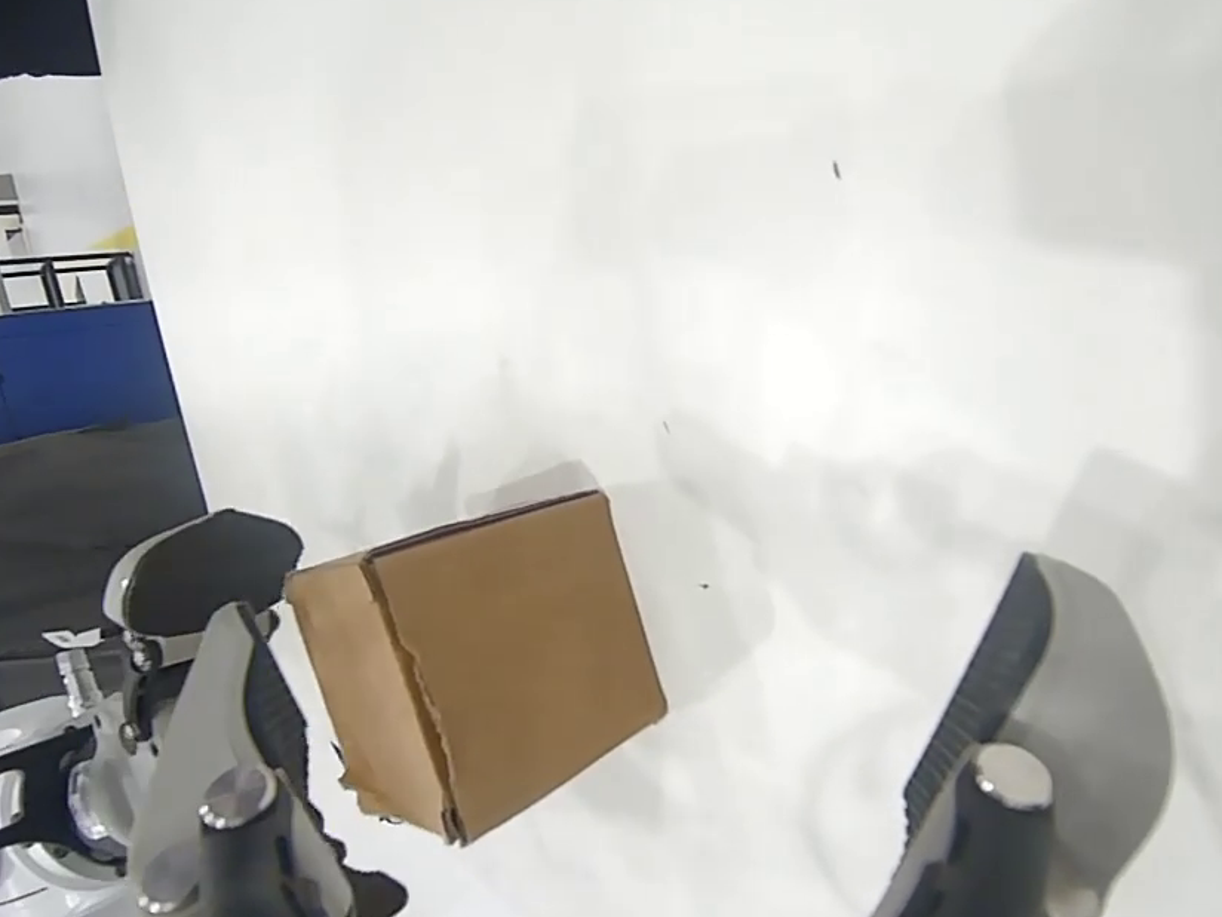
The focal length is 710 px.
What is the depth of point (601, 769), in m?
0.275
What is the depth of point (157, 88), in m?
0.411
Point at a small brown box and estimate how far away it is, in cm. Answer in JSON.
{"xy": [479, 658], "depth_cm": 19.3}
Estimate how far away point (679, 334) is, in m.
0.188
